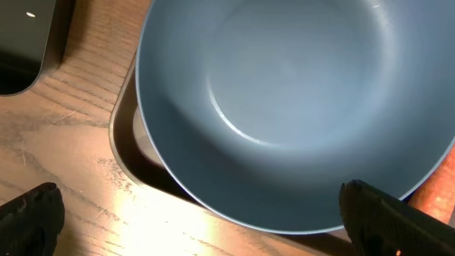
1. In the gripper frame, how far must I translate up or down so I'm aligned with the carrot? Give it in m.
In the tool frame, the up-or-down offset from the tool line to the carrot is 0.091m down.
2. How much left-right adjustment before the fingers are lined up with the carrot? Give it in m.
The left-right offset of the carrot with respect to the end effector is 0.176m right.
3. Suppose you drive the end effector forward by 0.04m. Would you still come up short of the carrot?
yes
